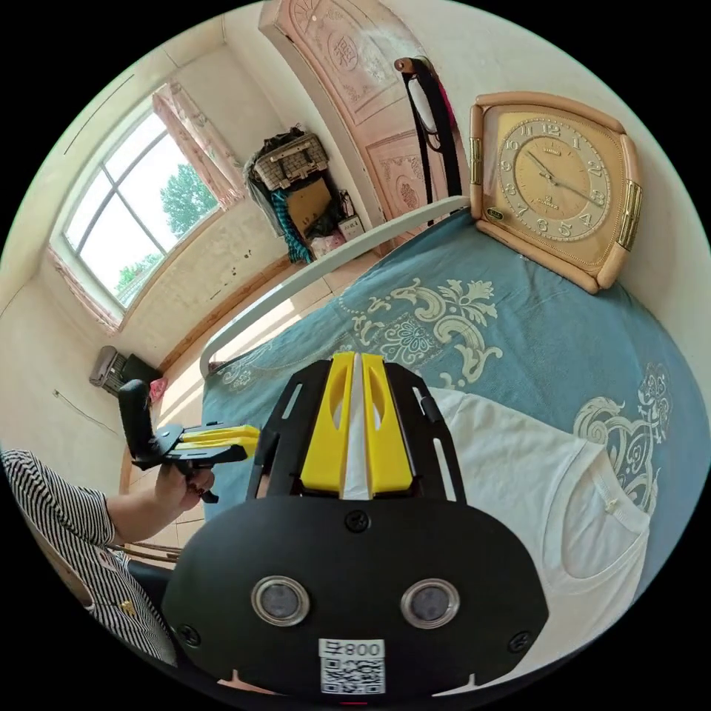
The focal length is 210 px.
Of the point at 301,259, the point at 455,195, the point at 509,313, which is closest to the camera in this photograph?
the point at 509,313

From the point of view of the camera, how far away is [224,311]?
2.27 m

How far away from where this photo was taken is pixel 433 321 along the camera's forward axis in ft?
1.12

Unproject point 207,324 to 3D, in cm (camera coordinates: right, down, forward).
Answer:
(-195.9, -49.3, 226.8)

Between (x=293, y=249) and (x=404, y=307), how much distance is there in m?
1.97

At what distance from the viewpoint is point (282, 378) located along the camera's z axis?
0.41 metres

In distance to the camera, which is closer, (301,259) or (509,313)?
(509,313)

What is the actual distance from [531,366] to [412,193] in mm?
998

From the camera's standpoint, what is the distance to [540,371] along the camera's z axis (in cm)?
22.3

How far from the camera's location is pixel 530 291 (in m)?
0.29

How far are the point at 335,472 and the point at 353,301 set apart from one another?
0.41 metres

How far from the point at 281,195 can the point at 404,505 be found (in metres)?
1.82

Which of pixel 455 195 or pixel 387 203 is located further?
pixel 387 203

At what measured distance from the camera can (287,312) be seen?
1.64m

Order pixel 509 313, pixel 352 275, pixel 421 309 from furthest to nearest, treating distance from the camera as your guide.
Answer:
pixel 352 275 > pixel 421 309 > pixel 509 313

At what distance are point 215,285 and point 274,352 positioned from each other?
2.31 meters

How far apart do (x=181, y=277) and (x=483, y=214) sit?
277.5 cm

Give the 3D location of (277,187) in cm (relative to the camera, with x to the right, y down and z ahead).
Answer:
(-57.7, -125.6, 111.8)

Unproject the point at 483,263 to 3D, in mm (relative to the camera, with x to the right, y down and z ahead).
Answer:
(266, -209, 362)

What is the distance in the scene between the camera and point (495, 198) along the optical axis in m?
0.33

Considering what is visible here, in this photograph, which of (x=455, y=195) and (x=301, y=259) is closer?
(x=455, y=195)

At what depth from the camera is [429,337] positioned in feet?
1.08

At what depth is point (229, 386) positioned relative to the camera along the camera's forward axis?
456mm
